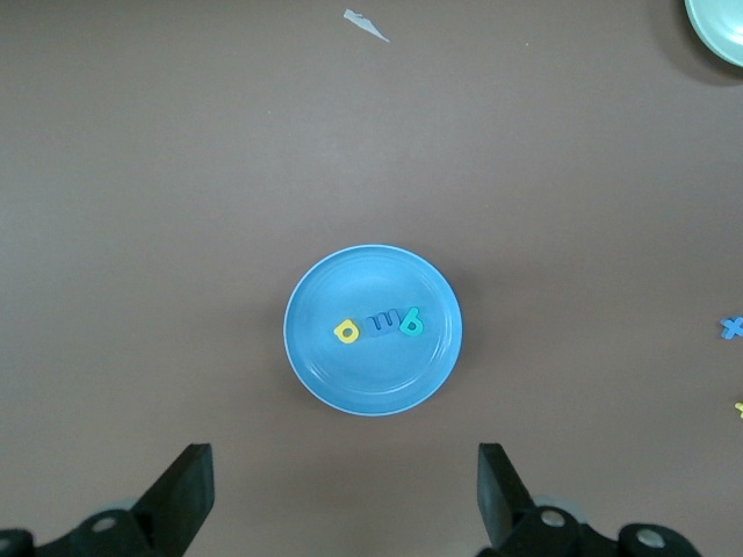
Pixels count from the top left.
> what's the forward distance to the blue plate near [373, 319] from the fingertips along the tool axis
35.3 cm
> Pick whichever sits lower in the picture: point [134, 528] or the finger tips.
point [134, 528]
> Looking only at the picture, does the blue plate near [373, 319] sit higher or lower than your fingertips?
higher
